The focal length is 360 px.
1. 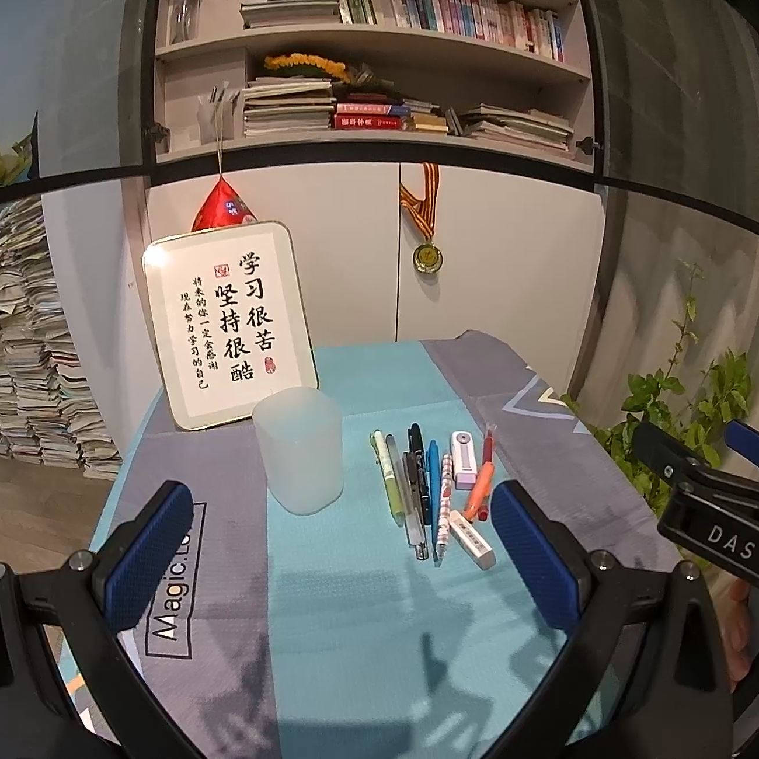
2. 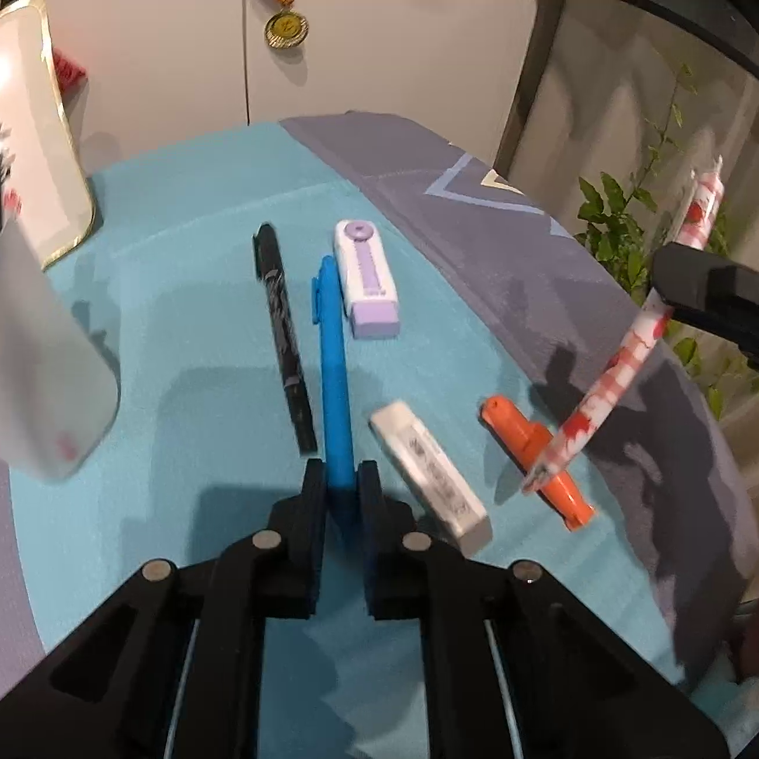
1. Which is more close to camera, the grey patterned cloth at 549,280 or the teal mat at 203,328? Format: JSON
{"value": "teal mat"}
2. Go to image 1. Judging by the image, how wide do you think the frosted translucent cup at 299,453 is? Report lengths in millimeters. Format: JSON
{"value_mm": 71}
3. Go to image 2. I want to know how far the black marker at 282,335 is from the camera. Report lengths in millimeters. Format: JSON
{"value_mm": 154}
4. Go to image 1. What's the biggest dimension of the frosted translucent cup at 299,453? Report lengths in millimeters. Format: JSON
{"value_mm": 116}
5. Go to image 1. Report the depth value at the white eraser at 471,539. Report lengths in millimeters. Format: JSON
{"value_mm": 275}
